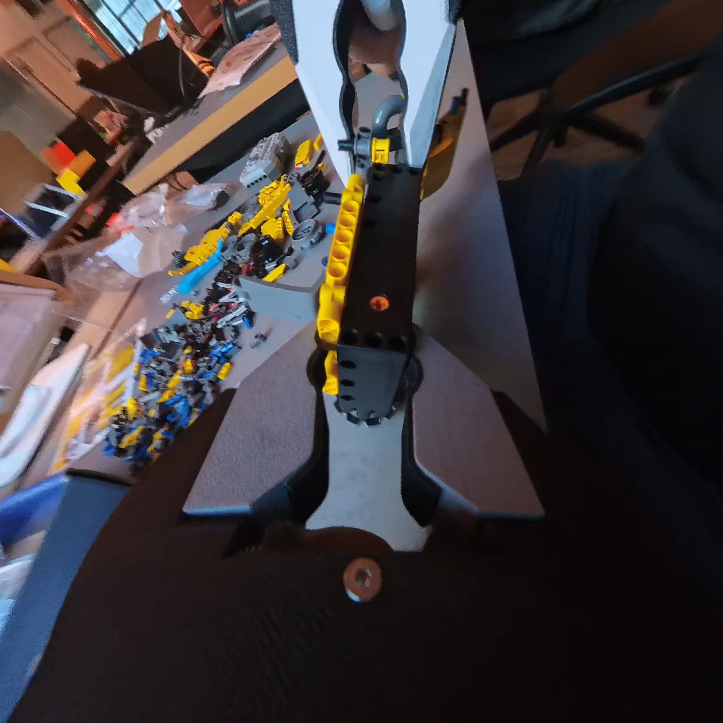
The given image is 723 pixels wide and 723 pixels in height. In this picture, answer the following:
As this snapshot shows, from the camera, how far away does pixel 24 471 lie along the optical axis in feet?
1.397

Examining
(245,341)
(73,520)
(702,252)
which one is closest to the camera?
(702,252)

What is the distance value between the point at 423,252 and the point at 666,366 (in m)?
0.164

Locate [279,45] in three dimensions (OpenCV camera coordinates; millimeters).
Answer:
(-149, -573, 569)

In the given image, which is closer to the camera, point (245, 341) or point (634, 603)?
point (634, 603)

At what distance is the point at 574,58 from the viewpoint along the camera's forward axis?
2.238 ft

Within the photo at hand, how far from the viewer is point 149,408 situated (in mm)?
326

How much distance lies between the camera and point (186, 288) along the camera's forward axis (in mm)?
435

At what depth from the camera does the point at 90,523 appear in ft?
0.720

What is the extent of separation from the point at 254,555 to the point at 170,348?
0.369 metres

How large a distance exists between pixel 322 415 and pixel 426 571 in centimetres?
4.5

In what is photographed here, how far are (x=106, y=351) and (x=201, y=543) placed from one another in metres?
0.559

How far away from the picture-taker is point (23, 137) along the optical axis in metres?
4.440

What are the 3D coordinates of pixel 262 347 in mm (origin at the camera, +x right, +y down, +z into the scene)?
(-89, -13, 288)

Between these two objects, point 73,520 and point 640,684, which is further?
point 73,520

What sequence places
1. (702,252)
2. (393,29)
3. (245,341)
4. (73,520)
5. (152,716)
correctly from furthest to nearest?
(245,341)
(73,520)
(393,29)
(702,252)
(152,716)

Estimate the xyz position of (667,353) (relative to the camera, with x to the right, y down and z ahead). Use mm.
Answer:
(168, -5, 174)

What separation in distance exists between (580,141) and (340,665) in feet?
4.924

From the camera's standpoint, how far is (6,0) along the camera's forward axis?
171.45 inches

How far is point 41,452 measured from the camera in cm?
42.9

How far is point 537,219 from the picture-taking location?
0.304 metres

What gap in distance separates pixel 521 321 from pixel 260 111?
672mm

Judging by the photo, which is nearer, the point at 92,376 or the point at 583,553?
the point at 583,553
